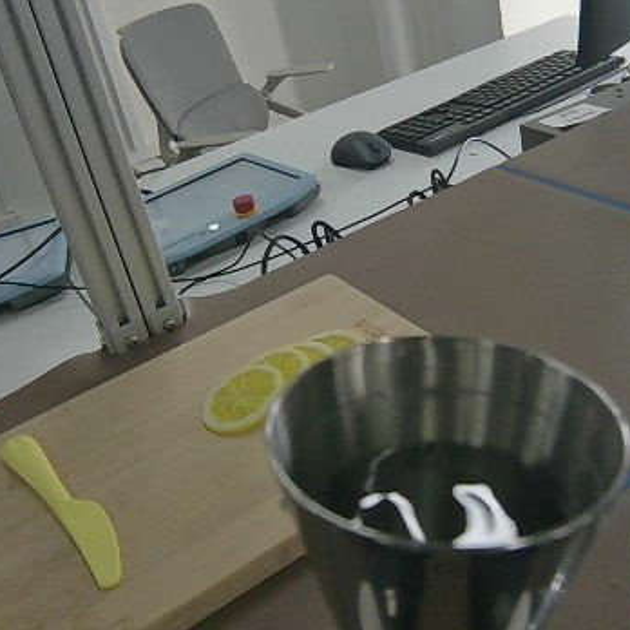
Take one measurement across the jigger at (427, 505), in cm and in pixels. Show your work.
Actual span ≈ 5.6 cm
Opposite edges: (292, 505), (609, 505)
Span in pixels = 609 - 292 = 317 px
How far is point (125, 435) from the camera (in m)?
0.557
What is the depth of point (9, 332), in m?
0.992
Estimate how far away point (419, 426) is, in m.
0.184
